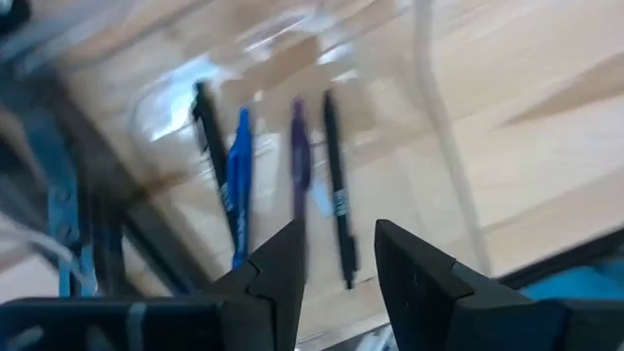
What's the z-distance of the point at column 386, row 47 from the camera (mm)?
195mm

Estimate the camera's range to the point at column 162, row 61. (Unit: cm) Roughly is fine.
19cm

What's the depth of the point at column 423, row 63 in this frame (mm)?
199mm

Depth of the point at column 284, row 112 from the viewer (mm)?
205mm

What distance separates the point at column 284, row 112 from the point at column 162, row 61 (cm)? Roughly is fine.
8cm

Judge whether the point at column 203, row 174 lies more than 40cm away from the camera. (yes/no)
no

